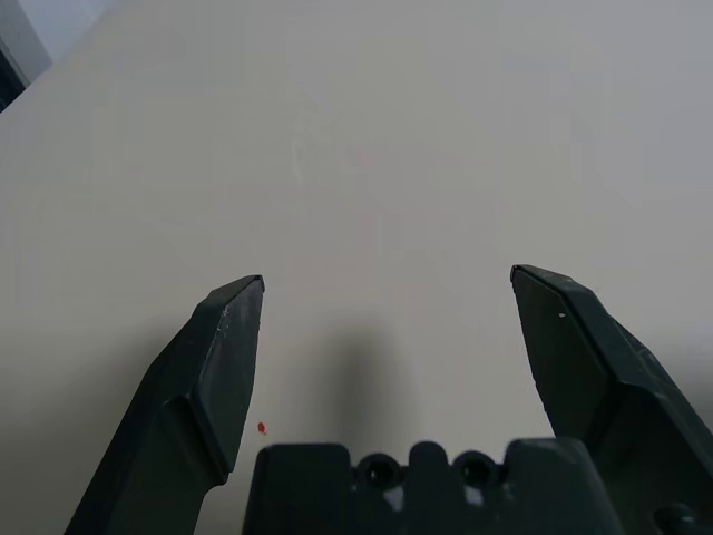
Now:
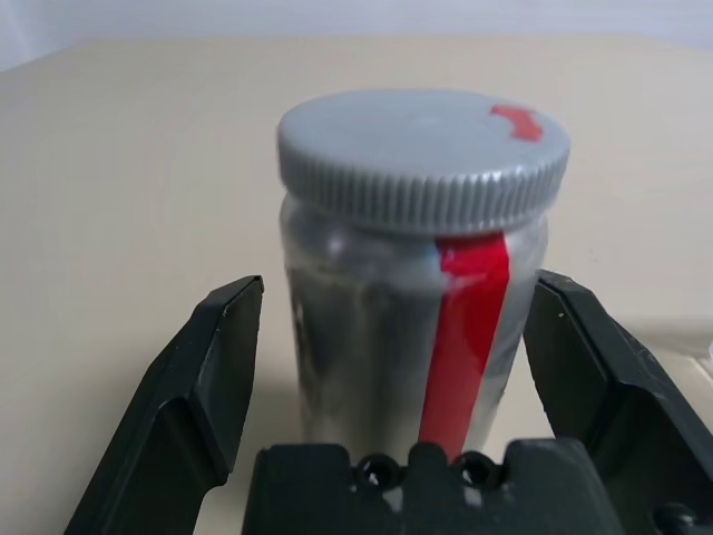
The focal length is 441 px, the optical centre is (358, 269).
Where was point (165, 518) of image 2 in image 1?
on the gripper
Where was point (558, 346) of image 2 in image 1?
on the gripper
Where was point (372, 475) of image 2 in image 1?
on the gripper
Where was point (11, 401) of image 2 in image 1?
hidden
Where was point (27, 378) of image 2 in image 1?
hidden
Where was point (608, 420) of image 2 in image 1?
on the gripper
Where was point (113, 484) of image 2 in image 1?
on the gripper
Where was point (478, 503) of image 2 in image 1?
on the gripper
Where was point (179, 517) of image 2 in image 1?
on the gripper
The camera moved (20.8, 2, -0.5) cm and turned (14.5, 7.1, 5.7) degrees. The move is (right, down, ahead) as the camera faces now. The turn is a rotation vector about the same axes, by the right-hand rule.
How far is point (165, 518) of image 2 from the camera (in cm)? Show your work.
Match in image 1: it moves with the camera, so can't triangulate
Depth: about 7.3 cm
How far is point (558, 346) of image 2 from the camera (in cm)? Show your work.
Match in image 1: it moves with the camera, so can't triangulate
Depth: about 9.4 cm
